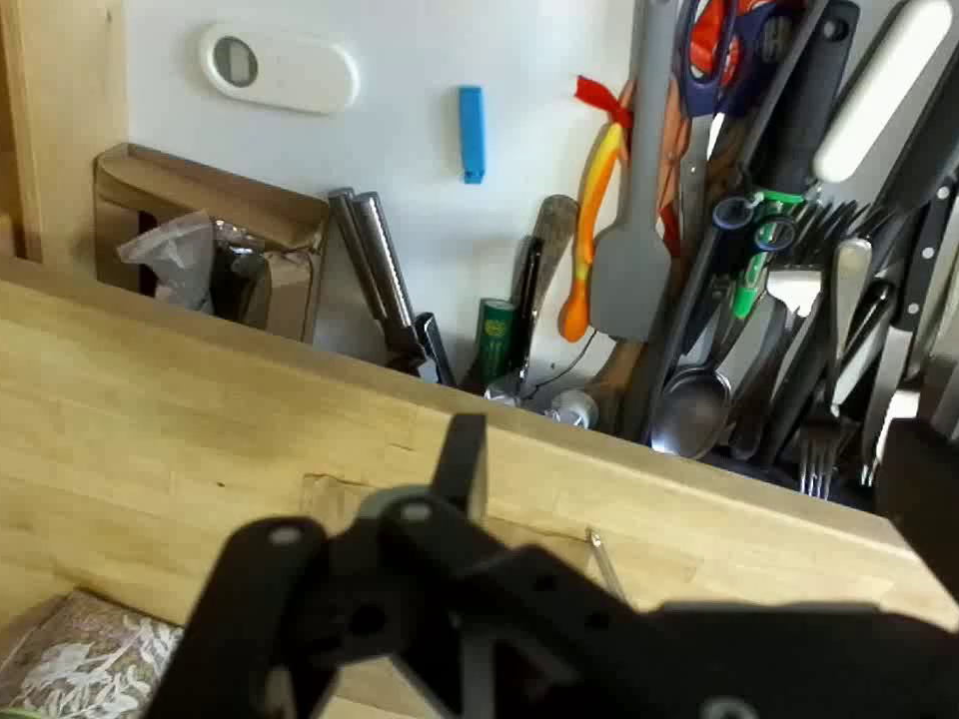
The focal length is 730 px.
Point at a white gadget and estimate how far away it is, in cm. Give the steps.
Position in the image: (281, 71)
Opposite edges: (198, 55), (359, 85)
Size in the image = sqrt((359 - 198)^2 + (85 - 55)^2) = 164 px
Real size: about 10.7 cm
Distance = focal length * real size / size in the image = 730 * 10.7 / 164 = 47.6 cm
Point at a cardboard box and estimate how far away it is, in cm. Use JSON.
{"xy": [206, 186], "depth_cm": 52.1}
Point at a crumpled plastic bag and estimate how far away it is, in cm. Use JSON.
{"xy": [172, 260], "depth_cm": 47.9}
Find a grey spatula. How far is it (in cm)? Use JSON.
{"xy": [631, 286], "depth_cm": 51.8}
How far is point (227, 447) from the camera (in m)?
0.407
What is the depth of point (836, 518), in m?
0.397
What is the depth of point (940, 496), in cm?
13.5
